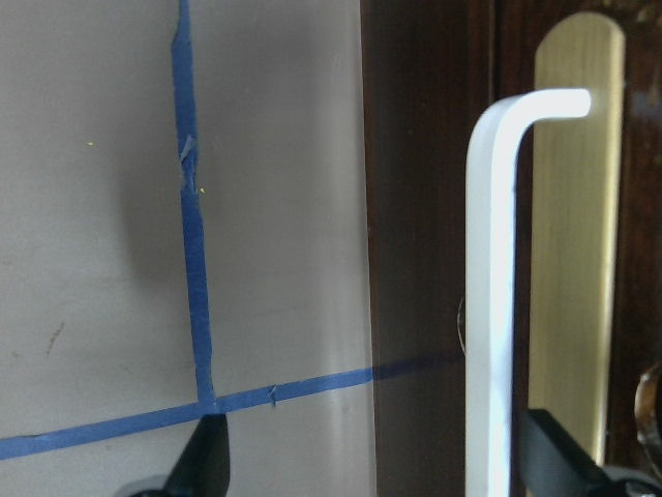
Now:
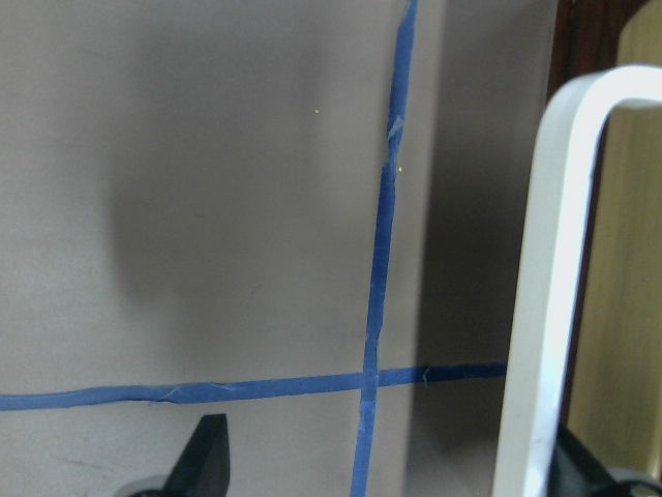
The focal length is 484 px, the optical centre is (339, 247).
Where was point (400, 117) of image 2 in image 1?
[192, 136]
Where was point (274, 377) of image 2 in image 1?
[95, 420]
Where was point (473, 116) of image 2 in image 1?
[278, 125]
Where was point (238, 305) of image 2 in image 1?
[36, 353]
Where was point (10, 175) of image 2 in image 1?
out of view
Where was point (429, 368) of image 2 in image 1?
[276, 387]
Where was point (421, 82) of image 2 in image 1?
[209, 96]
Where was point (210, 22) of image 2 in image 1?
out of view
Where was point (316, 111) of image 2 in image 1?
[87, 141]
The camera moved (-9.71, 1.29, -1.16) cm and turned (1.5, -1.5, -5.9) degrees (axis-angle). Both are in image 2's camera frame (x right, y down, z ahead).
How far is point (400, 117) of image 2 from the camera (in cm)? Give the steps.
Match in image 1: (192, 136)
Lens distortion: small
Without the rotation = (192, 136) rotated by (-1.5, 1.5, 5.9) degrees = (218, 136)
Parallax in x = 218 - 400 = -182 px
Pixels from centre = 218 - 339 = -121 px
Depth = (focal length × move right - pixels from centre × move ahead) / parallax = (484 × (-9.71) - (-121) × (-1.16)) / (-182) = (-4699.64 - 140.36) / (-182) = -4840 / (-182) = 26.6 cm
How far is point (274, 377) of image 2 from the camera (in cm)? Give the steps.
Match in image 1: (95, 420)
Lens distortion: small
Without the rotation = (95, 420) rotated by (-1.5, 1.5, 5.9) degrees = (92, 407)
Parallax in x = 92 - 274 = -182 px
Pixels from centre = 92 - 339 = -247 px
Depth = (focal length × move right - pixels from centre × move ahead) / parallax = (484 × (-9.71) - (-247) × (-1.16)) / (-182) = (-4699.64 - 286.52) / (-182) = -4986.16 / (-182) = 27.4 cm
